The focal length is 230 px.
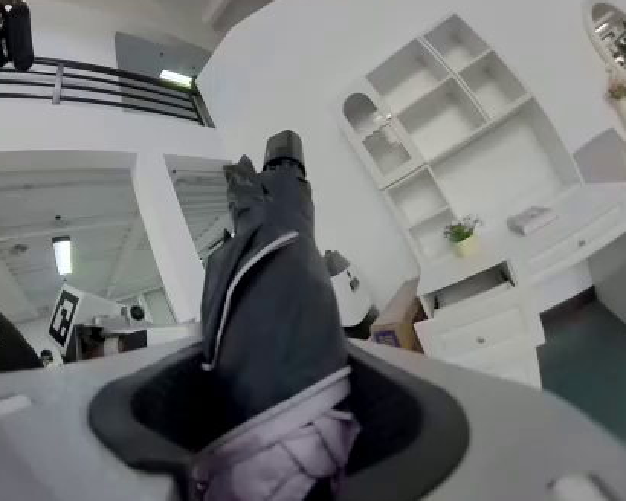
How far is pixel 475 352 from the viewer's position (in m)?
0.70

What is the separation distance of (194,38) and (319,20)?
399.7 cm

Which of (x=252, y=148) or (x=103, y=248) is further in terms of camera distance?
(x=103, y=248)

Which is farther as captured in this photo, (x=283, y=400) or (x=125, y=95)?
(x=125, y=95)

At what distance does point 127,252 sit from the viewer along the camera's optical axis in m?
3.40

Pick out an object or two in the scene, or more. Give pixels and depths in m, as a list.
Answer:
- umbrella (266, 292): 0.096 m

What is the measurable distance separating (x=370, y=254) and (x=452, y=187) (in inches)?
28.72

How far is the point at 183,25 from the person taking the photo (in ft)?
10.04

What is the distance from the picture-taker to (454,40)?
1.04m

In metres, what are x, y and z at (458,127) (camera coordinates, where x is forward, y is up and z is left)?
(1.248, 0.741, -0.949)

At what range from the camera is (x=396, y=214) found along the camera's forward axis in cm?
133.8

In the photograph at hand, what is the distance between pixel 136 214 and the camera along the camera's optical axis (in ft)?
8.75

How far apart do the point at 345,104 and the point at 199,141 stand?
1.54 metres

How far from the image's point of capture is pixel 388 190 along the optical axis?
1333mm

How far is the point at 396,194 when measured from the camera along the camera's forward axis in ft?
5.09

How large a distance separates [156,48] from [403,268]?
5732 millimetres

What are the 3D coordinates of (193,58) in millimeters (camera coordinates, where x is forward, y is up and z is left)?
(3634, 4249, 2538)
